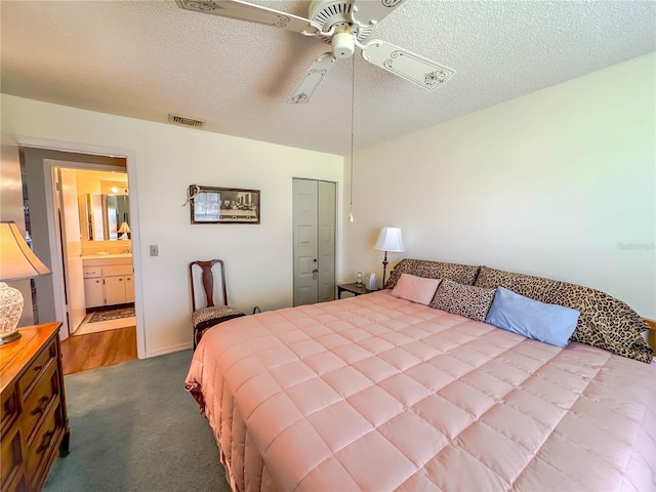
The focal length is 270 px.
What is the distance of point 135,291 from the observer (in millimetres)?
2670

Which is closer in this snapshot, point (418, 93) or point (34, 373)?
point (34, 373)

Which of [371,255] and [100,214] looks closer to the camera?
[371,255]

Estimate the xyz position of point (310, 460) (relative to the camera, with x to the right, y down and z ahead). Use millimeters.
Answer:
(-56, 666, 824)

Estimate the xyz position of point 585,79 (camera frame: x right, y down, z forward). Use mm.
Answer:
(1782, -1151, 1837)

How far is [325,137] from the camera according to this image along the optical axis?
3117 millimetres

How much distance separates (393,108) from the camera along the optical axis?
2328 millimetres

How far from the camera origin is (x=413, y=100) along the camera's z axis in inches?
86.5

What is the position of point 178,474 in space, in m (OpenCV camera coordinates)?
(-0.84, 1.28, 1.49)

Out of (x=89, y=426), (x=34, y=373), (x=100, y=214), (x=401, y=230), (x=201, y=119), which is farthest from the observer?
(x=100, y=214)

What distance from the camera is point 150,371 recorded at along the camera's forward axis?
8.27 feet

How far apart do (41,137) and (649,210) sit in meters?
4.46

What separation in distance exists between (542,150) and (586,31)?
0.81 m

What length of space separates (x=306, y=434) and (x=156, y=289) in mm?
2557

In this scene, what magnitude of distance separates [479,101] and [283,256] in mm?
2679

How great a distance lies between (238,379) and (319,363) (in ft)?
1.30

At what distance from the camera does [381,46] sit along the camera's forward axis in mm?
1210

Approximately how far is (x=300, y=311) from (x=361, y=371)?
95 cm

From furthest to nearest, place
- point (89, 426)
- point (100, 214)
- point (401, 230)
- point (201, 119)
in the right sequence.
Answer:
point (100, 214)
point (401, 230)
point (201, 119)
point (89, 426)

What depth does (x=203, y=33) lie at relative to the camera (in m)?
1.42

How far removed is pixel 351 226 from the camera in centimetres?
398

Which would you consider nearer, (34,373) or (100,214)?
(34,373)

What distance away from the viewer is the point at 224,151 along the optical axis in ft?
9.98
